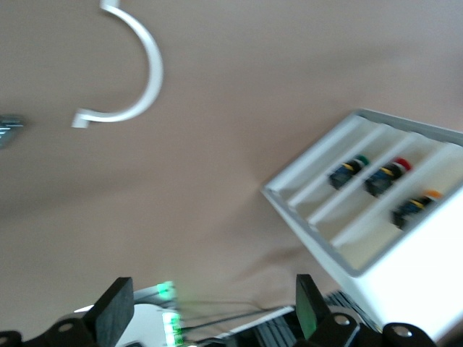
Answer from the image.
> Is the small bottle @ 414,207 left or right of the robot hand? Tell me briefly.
Hmm, right.
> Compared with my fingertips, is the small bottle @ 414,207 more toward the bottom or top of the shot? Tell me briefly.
The small bottle @ 414,207 is closer to the top edge than the fingertips.
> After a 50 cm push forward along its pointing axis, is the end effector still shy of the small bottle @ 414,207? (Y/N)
N
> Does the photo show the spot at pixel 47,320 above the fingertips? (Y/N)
N.
